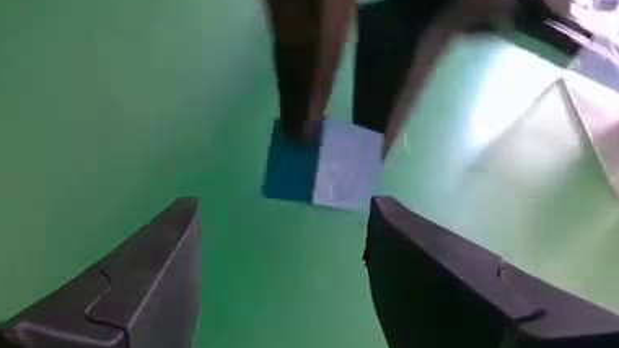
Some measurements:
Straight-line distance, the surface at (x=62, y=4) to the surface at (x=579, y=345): 285 mm.
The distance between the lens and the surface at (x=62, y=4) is 264 mm.
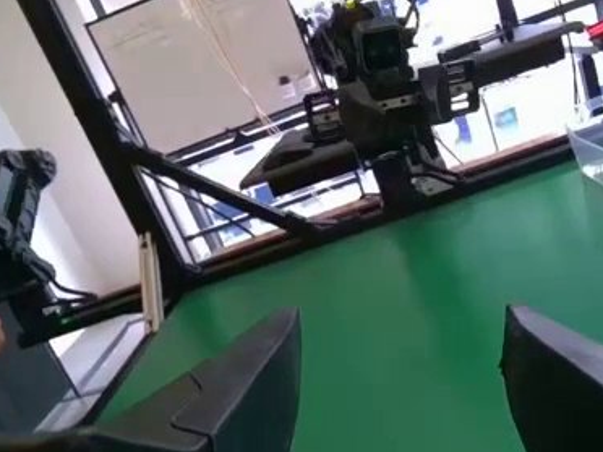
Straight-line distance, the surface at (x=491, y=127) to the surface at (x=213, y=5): 1652 mm.
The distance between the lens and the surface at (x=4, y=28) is 2710 mm.
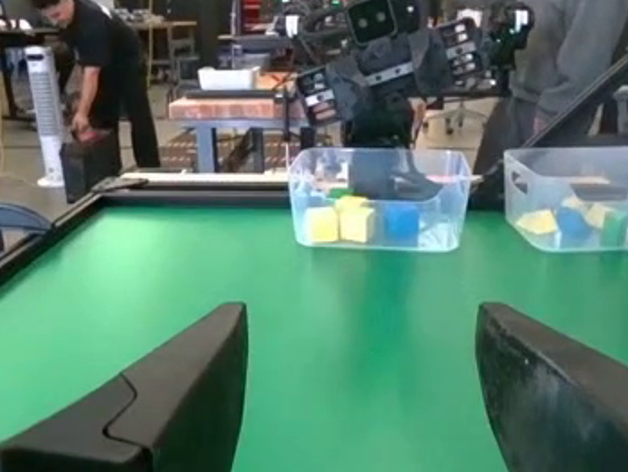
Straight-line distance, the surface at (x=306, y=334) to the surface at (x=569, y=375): 401 mm.
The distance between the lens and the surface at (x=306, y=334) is 470 mm.
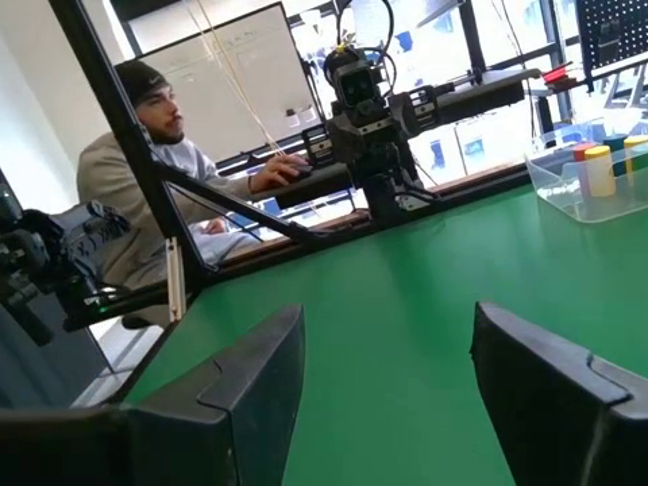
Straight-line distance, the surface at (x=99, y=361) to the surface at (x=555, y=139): 2633 mm.
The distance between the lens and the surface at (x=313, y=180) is 1086 mm.
